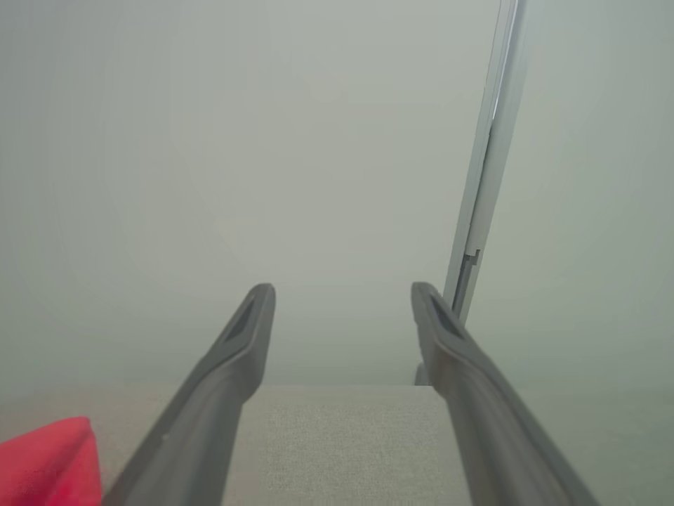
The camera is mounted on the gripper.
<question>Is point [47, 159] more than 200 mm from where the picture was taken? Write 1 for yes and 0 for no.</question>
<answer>1</answer>
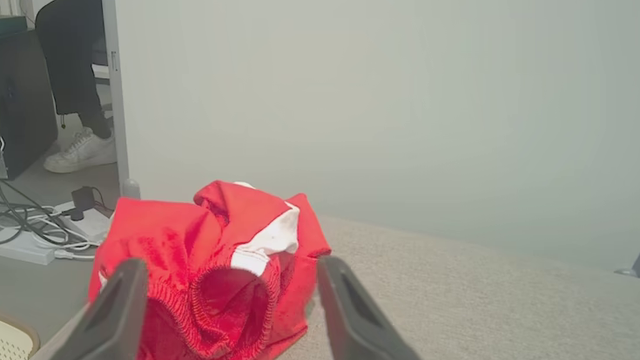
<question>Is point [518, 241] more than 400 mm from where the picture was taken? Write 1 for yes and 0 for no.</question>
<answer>1</answer>
